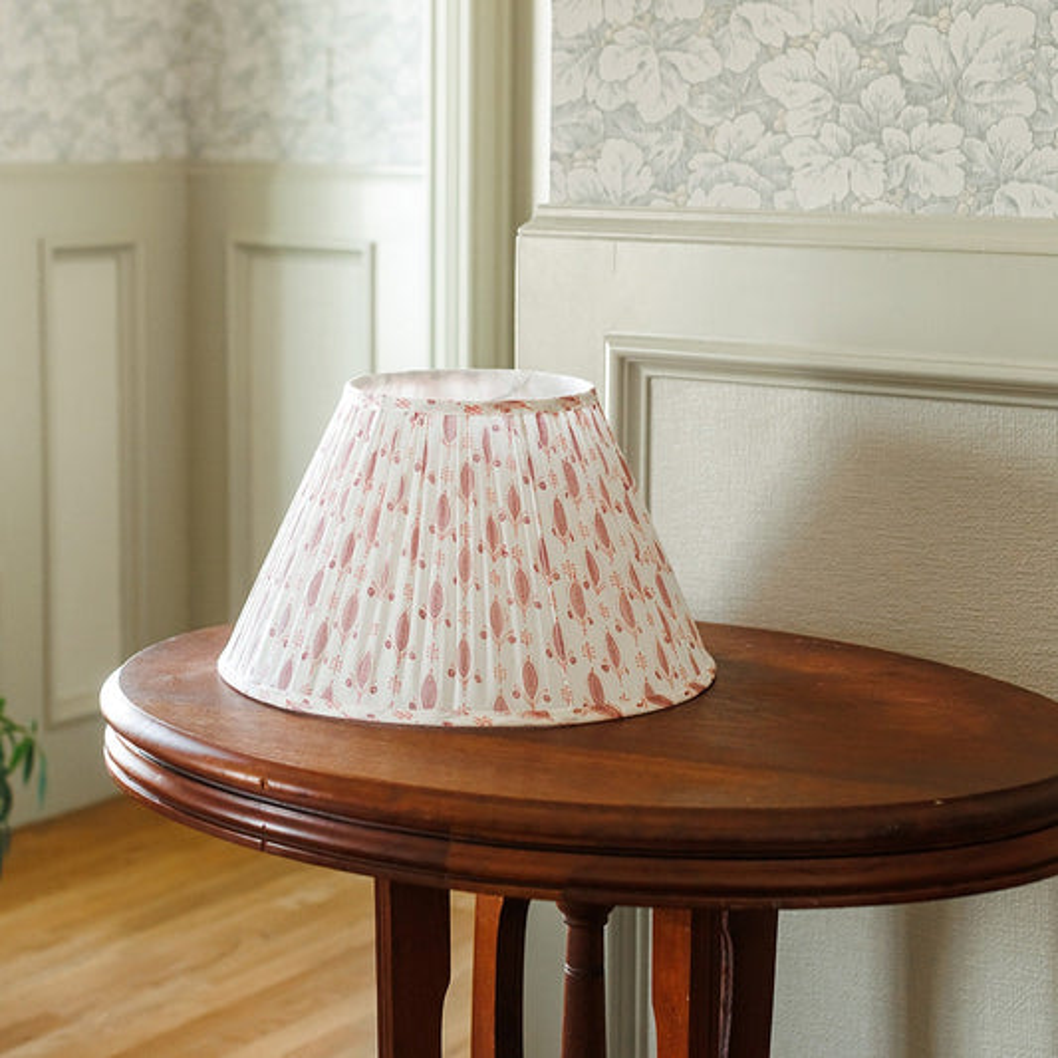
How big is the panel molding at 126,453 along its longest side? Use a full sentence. The maximum extent of the panel molding at 126,453 is roughly 0.67 meters.
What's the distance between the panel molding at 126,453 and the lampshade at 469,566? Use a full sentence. The 3D distance between the panel molding at 126,453 and the lampshade at 469,566 comes to 2.06 meters.
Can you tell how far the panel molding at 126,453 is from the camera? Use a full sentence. The panel molding at 126,453 sits 3.84 meters from the camera.
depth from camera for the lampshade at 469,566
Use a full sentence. The picture puts the lampshade at 469,566 at a depth of 1.84 meters.
